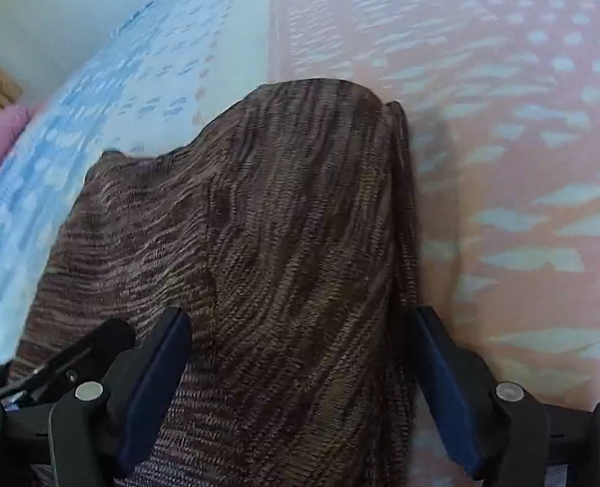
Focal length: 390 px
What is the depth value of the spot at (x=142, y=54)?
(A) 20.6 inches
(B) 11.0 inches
A
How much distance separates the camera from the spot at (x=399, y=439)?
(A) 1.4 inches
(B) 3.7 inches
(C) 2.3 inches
B
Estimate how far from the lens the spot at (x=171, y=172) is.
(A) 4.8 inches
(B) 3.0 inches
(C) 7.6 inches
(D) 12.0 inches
C
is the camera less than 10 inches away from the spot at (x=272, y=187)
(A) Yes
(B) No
A
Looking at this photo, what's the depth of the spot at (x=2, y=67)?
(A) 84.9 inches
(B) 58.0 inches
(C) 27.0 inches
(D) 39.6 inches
B
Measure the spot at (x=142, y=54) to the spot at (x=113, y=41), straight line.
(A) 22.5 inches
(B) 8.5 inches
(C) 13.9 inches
A
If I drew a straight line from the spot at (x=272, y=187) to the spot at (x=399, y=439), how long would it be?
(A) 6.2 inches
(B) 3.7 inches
B
